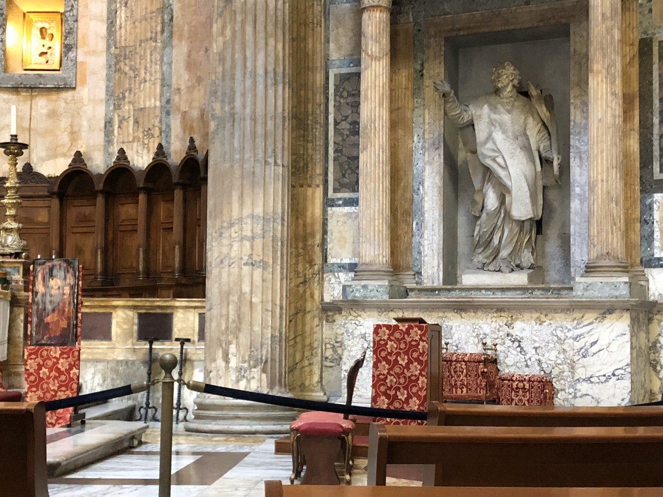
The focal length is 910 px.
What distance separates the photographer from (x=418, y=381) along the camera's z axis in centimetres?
724

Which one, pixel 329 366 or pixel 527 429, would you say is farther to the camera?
pixel 329 366

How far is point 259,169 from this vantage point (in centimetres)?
951

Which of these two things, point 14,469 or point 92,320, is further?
point 92,320

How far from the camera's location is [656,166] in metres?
9.25

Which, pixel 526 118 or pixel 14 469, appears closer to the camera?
pixel 14 469

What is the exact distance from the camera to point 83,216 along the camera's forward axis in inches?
523

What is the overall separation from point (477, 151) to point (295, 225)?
2.21 meters

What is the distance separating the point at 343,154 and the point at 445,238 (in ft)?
4.93

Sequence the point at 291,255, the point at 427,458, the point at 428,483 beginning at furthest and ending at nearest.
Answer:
1. the point at 291,255
2. the point at 428,483
3. the point at 427,458

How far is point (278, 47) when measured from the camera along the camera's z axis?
9.64m

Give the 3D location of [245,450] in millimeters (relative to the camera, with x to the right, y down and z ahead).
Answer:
(-770, 1809, 8156)

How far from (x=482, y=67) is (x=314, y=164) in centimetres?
243

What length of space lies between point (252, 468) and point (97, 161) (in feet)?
24.3

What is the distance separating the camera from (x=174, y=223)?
12312 millimetres

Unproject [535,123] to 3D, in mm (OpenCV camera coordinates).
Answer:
(2244, -1376, 10008)

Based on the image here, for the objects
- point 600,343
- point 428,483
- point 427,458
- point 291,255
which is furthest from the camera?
point 291,255

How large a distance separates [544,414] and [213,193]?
618 centimetres

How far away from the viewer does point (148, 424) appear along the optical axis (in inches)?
351

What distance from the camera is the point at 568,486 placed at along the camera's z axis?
331 cm

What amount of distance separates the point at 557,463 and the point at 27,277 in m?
8.87

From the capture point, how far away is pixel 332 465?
6.12 m

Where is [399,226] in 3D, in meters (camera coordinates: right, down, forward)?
(0.77, -0.25, 10.31)
